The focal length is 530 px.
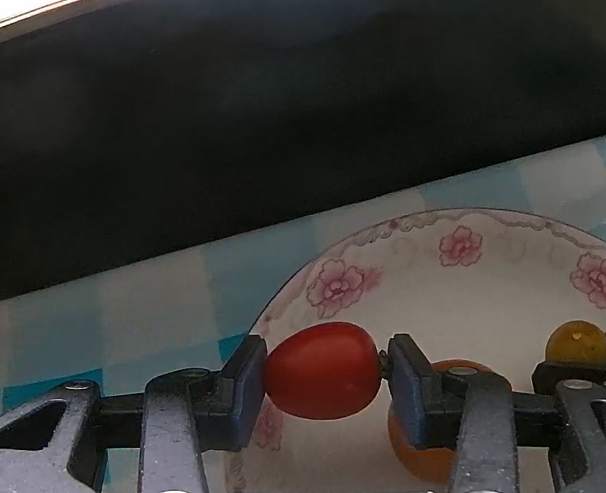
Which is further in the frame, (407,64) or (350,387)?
(407,64)

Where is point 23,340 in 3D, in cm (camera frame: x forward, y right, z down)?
(23.3, -13.9, 4.7)

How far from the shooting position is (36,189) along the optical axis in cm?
20.3

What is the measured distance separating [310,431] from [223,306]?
0.252 feet

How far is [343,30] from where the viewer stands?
0.183m

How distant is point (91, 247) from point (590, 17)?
0.260 m

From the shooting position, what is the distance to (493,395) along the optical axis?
96mm

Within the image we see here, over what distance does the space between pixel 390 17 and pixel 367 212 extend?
0.324 feet

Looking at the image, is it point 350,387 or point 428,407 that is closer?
point 428,407

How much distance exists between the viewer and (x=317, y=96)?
0.205 meters

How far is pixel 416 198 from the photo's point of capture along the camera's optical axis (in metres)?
0.253

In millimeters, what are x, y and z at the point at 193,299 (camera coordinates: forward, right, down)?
(239, -50, 25)

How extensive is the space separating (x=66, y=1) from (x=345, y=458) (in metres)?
0.182

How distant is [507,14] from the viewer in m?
0.193

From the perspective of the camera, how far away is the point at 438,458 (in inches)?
6.24

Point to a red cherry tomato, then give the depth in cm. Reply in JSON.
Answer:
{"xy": [323, 370], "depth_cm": 13.6}

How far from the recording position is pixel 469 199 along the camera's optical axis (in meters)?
0.251

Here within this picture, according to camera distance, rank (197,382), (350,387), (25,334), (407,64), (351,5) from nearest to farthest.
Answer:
(197,382) → (350,387) → (351,5) → (407,64) → (25,334)
